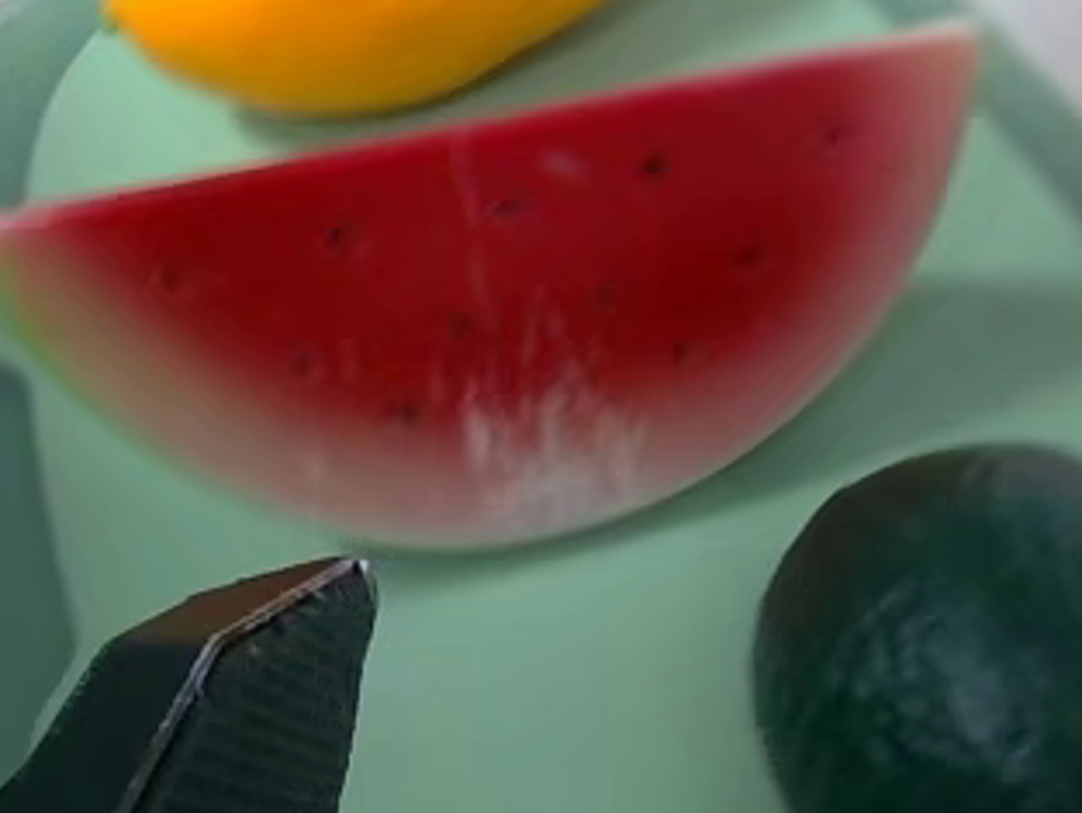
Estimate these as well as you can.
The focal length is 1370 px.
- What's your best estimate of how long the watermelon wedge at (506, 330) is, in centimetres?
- 11.7 centimetres.
